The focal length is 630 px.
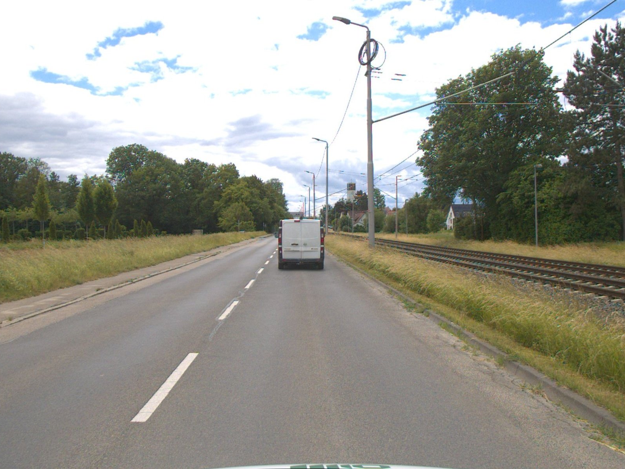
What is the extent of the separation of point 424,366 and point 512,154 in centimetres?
5928

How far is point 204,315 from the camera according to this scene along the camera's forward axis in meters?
11.4

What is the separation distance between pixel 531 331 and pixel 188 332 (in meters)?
4.90

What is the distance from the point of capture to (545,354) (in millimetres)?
7403

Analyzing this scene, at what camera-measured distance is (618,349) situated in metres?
6.02

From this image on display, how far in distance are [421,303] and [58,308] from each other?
7480mm

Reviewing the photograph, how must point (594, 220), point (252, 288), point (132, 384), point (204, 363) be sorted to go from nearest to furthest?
point (132, 384) → point (204, 363) → point (252, 288) → point (594, 220)

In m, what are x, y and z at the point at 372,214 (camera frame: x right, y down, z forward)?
(2.26, -0.71, 23.69)

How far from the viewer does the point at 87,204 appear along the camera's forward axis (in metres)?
46.9

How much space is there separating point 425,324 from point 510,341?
7.66ft

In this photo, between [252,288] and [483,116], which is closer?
[252,288]

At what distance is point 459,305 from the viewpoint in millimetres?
11980

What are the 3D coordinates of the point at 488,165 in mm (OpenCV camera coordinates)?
(15826, -5947, 56907)

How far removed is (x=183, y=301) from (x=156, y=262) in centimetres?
1534

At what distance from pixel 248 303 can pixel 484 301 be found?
513 centimetres

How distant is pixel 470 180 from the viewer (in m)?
58.3

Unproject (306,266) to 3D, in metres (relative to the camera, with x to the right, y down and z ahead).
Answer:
(-0.28, 1.28, 26.64)

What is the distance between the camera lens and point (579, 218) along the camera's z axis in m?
47.7

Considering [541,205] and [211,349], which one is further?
[541,205]

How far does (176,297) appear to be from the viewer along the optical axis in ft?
48.9

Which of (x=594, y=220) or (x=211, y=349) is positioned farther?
(x=594, y=220)

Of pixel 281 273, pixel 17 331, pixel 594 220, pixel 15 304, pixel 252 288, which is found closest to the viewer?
pixel 17 331

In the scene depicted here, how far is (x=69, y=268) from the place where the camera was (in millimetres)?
18984
